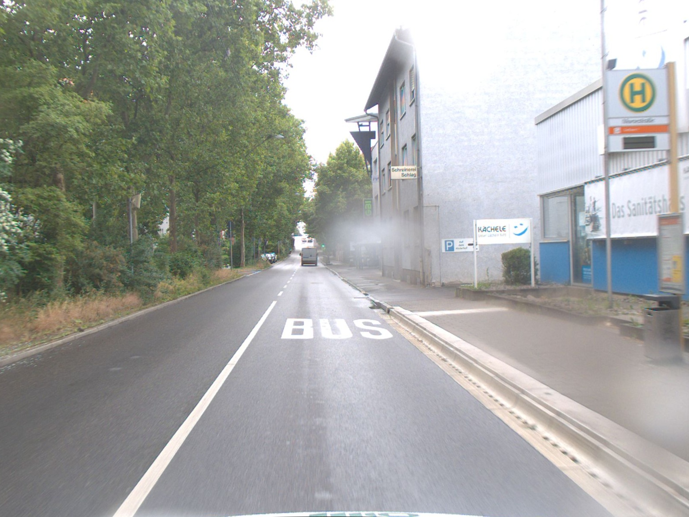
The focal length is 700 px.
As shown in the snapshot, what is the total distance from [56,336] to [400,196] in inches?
948

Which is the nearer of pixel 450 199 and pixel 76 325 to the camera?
pixel 76 325

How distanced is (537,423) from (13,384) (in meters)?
6.22

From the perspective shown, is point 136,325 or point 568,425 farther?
point 136,325

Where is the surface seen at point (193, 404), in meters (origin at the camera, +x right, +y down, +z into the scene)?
(-1.56, 1.43, 7.12)

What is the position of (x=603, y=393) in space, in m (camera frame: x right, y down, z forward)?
(2.46, 1.23, 6.69)

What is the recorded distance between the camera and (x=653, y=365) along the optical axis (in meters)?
7.83

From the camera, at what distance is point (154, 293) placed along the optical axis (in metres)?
21.1

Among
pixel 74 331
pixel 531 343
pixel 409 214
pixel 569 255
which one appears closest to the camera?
pixel 531 343

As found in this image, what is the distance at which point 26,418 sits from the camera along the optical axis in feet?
21.8

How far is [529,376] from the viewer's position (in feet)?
25.4

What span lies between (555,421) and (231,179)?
3947 centimetres

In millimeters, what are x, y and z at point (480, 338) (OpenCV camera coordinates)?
(2147, 1204, 11064)

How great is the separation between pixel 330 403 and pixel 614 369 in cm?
322

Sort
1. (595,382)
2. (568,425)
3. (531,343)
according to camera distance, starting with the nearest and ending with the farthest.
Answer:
(568,425) → (595,382) → (531,343)

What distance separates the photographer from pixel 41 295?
14.4 meters

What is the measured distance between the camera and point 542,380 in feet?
24.6

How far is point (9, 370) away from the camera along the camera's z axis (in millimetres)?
9448

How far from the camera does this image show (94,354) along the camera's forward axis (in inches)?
437

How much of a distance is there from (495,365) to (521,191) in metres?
20.5

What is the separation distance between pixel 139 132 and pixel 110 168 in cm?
491

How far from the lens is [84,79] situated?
16209 millimetres

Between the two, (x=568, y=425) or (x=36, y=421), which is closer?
(x=568, y=425)
